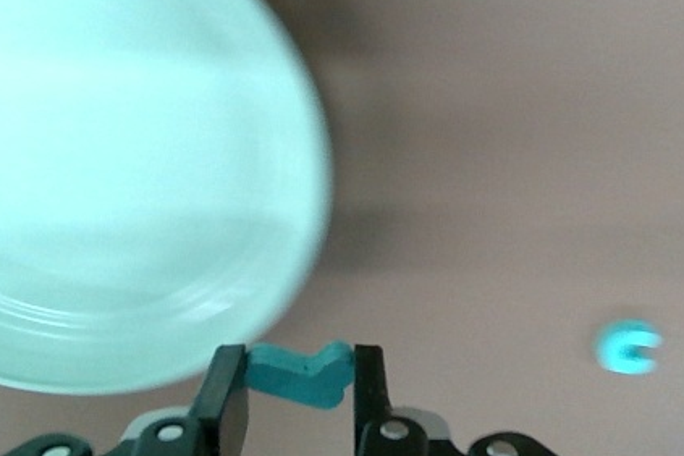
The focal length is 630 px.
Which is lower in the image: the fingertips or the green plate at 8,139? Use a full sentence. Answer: In the image, the fingertips appear lower than the green plate at 8,139.
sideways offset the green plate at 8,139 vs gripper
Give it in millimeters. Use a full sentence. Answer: Centering the tool tip on the green plate at 8,139 calls for a sideways translation of 112 millimeters to the left.
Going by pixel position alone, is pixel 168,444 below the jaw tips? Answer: Yes.
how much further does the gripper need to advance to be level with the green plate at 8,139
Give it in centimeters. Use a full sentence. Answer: Counting only the direction the gripper points, the green plate at 8,139 is ahead of the jaw tips by 7.3 centimeters.
